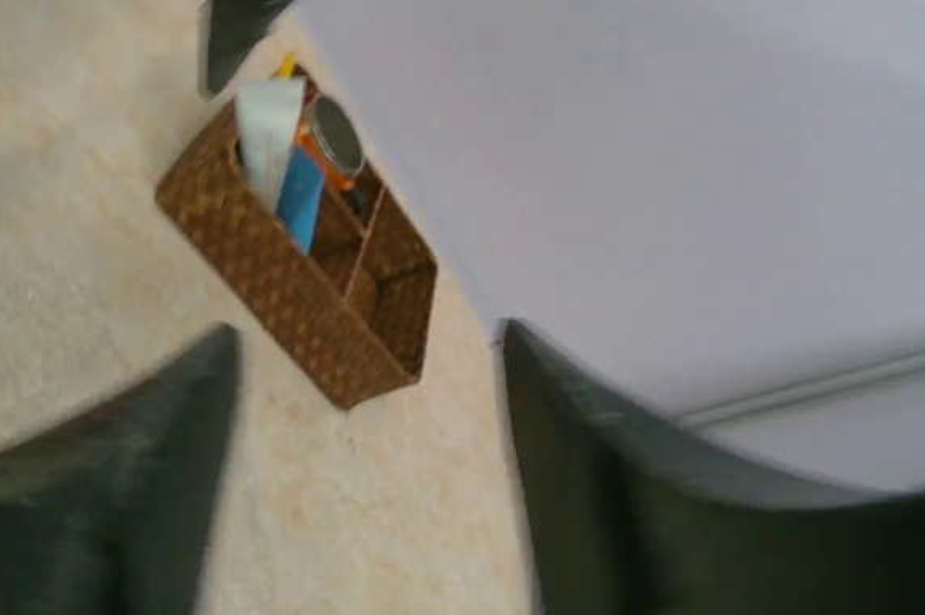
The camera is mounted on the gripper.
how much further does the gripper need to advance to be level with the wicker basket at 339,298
Close to 23.6 centimetres.
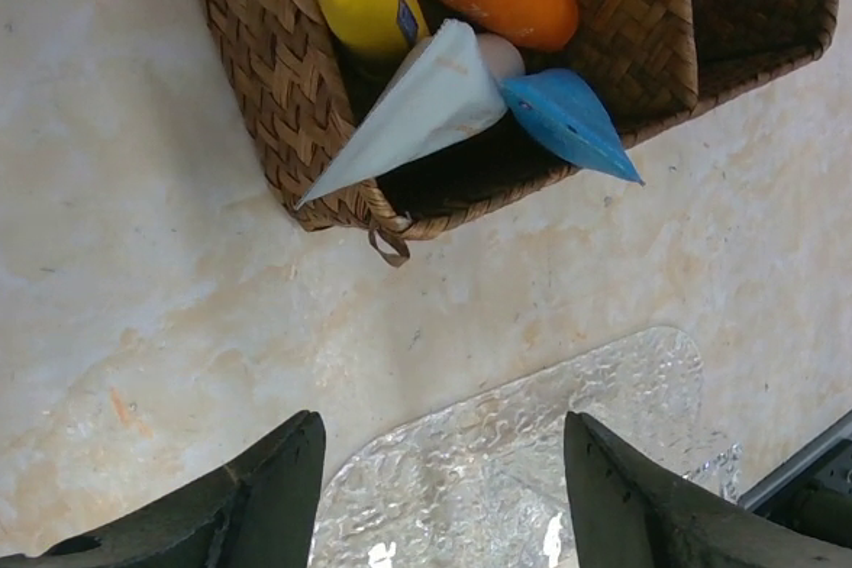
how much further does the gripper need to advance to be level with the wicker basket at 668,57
Close to 16.7 centimetres.
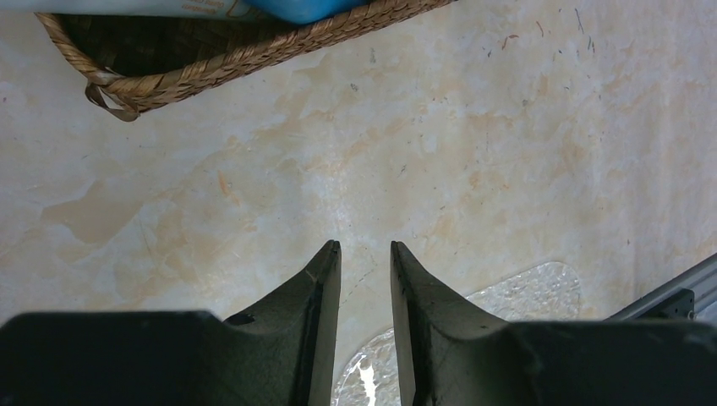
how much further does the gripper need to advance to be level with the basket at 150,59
Close to 9.7 centimetres.
